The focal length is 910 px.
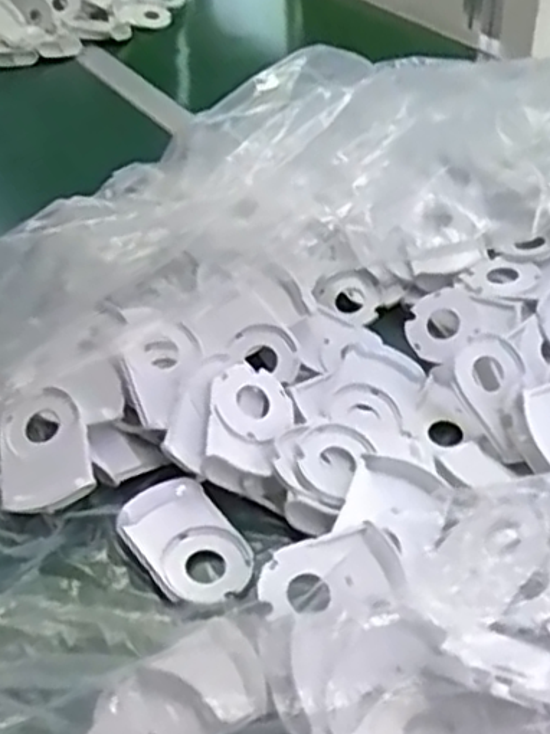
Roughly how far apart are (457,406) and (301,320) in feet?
0.409

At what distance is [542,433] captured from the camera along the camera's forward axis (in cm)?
54.2

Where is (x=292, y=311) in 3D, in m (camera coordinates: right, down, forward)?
(0.013, -0.040, 0.647)

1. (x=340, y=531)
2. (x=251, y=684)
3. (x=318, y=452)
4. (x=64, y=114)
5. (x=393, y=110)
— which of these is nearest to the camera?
(x=251, y=684)

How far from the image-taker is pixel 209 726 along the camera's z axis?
433 mm

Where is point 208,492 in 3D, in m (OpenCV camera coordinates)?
(-0.041, 0.078, 0.563)

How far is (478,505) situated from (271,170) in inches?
10.29

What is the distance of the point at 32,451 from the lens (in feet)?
1.930

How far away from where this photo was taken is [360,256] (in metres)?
0.628

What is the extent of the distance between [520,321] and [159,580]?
0.972 ft

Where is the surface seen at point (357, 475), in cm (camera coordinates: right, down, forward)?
(4.9, 6.5, 53.8)

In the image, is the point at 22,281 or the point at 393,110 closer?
the point at 22,281

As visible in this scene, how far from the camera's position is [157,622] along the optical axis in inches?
18.96

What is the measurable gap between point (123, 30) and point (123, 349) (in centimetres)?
82.7

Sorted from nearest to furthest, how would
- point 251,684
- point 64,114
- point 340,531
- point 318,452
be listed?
point 251,684 → point 340,531 → point 318,452 → point 64,114

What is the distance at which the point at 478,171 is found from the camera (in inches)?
27.40

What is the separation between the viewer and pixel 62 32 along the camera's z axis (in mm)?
1204

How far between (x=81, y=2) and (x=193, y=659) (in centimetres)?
107.2

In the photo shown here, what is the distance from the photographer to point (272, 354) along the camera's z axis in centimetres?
62.8

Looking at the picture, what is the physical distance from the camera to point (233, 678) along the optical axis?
1.454 ft

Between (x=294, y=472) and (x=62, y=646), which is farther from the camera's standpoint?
(x=294, y=472)

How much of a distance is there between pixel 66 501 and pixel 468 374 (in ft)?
0.869
